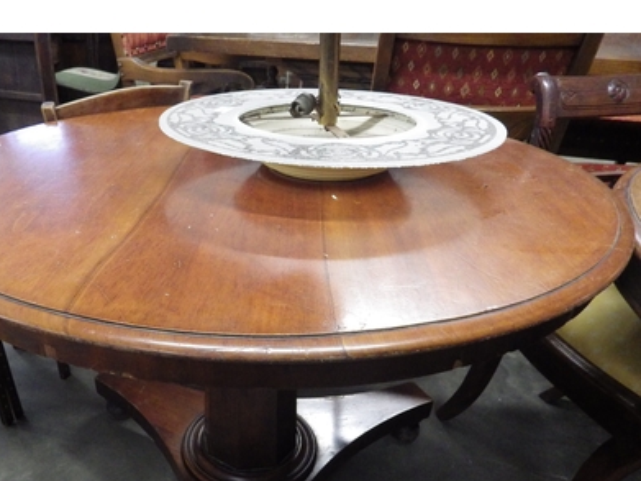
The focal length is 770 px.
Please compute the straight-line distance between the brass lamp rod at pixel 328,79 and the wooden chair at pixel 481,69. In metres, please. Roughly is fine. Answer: about 1.0 meters
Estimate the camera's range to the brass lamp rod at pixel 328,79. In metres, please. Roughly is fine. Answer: about 1.2 meters
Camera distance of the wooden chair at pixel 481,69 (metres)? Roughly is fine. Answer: about 2.0 meters
